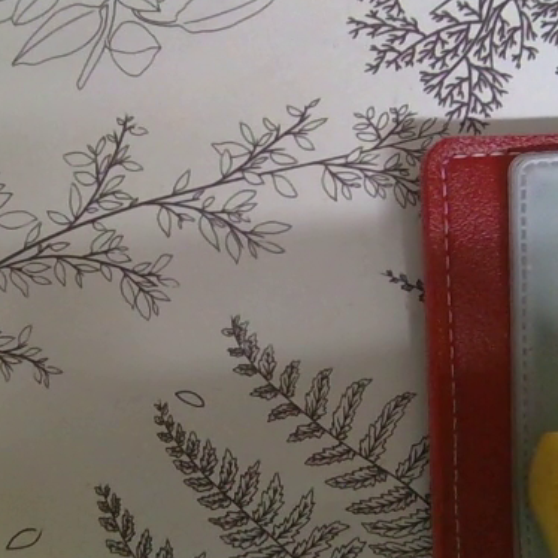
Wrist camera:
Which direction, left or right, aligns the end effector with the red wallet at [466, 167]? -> right
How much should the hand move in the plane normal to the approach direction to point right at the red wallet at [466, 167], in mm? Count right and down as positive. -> (34, -43)
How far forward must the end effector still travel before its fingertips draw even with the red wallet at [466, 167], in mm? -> 21
